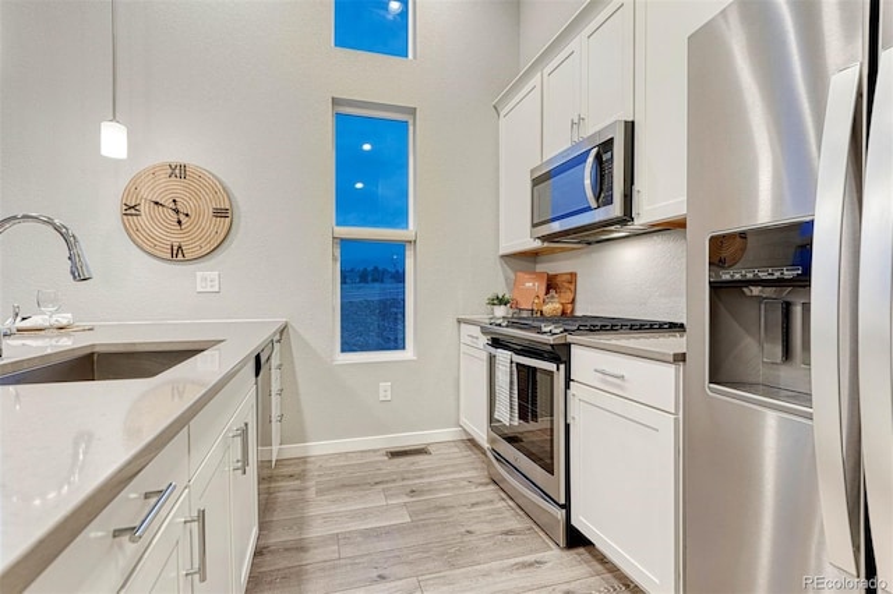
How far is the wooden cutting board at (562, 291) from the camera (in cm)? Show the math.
Opposite edges: (563, 272), (563, 315)
Real span ≈ 29.4 cm
Span in pixels = 315 - 272 = 43 px
Focal length ≈ 440 px
Depth = focal length × real span / span in pixels = 440 × 29.4 / 43 = 300.8 cm
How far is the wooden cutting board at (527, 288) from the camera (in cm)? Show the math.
Opposite edges: (528, 271), (528, 310)
Real span ≈ 28.3 cm
Span in pixels = 310 - 271 = 39 px
Depth = focal length × real span / span in pixels = 440 × 28.3 / 39 = 319.3 cm
